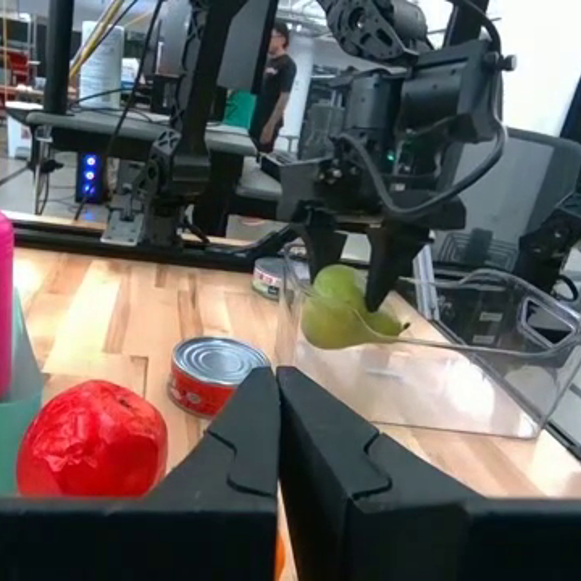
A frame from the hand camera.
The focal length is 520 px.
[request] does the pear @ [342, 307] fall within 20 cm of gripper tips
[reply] no
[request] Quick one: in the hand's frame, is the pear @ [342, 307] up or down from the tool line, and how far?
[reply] 10.5 cm down
